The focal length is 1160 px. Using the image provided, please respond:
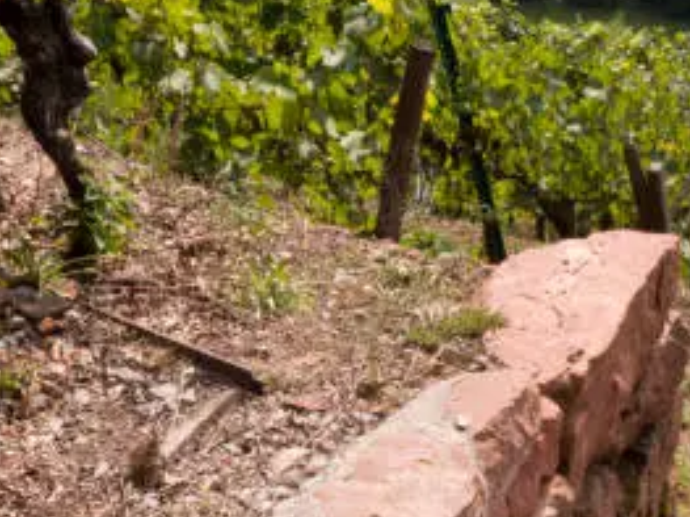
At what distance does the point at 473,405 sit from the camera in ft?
9.41

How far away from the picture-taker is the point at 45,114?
3.15 m

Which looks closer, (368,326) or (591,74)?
(368,326)

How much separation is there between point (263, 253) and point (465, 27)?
441 centimetres

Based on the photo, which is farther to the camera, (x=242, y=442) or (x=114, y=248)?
(x=114, y=248)

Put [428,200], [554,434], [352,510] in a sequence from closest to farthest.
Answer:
[352,510] < [554,434] < [428,200]

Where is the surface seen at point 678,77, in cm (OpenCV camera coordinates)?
(306, -166, 1061)

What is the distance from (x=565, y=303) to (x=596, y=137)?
16.7 ft

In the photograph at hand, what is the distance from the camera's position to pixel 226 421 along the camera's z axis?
284 centimetres

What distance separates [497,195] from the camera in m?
7.93

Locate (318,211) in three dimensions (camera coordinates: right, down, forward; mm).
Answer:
(-117, -211, 5221)

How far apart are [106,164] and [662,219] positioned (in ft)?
10.0

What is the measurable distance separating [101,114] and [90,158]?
2.70 feet

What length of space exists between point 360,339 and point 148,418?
0.66 metres

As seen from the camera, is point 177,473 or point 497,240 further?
point 497,240

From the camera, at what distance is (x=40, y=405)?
288 centimetres

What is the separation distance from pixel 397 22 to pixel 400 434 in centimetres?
304

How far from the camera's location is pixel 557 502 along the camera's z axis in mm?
3208

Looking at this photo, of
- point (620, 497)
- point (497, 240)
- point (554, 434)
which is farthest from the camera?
point (497, 240)

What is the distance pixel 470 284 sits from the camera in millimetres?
3605

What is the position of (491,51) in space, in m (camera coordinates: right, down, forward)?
(0.95, -1.34, 7.53)

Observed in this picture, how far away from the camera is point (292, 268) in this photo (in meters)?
3.60

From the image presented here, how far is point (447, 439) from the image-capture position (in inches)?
108
